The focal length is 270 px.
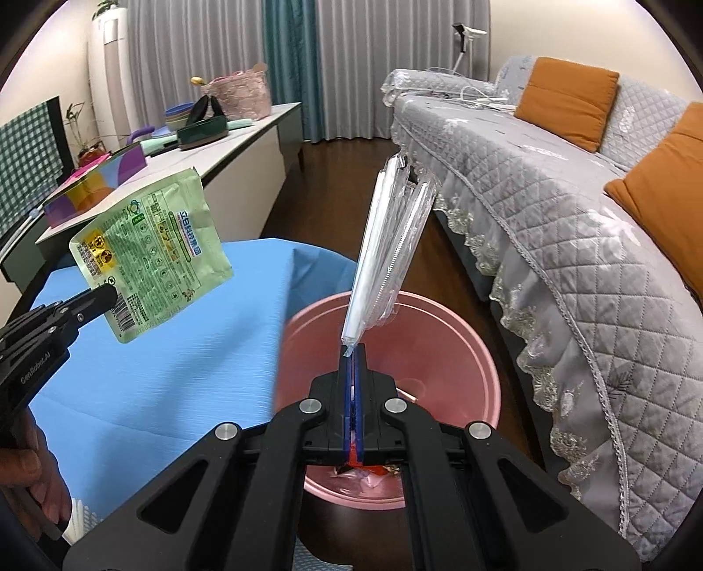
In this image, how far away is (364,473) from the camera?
1.291 ft

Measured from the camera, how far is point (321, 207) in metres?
1.095

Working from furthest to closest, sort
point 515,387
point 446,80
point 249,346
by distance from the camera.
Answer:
point 446,80, point 515,387, point 249,346

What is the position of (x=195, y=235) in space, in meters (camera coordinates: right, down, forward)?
(-0.119, -0.041, 0.179)

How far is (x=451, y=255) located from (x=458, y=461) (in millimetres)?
831

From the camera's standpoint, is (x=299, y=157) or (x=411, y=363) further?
(x=299, y=157)

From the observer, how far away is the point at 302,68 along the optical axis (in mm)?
1461

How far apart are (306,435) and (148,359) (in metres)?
0.263

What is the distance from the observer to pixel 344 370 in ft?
0.332

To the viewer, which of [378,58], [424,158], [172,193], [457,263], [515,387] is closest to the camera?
[172,193]

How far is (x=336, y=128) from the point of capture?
1864 millimetres

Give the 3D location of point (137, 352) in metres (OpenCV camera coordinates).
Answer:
(-0.245, 0.074, 0.231)

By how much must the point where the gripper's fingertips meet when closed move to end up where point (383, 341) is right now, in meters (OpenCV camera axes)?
(0.045, 0.038, 0.248)

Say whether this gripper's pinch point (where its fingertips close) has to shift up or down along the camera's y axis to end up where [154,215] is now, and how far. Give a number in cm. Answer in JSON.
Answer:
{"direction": "up", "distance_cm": 8.8}

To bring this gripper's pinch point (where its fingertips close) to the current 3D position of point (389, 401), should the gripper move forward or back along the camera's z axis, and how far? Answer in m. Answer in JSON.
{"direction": "back", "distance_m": 0.050}

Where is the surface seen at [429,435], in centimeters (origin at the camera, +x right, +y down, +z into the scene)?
(2.1, 4.0, 6.4)

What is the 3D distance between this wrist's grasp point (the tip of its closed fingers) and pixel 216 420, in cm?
14.8

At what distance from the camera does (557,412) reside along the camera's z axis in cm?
28.5

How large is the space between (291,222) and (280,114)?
16.59 inches

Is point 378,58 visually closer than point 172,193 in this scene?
No

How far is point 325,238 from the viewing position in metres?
0.925

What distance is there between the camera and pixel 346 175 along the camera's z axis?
1362mm

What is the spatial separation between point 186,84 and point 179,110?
4.924 feet

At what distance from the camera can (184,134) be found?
49.8cm

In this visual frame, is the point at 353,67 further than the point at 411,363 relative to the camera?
Yes

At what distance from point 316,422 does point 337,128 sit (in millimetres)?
2217

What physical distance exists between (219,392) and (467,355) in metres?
0.263
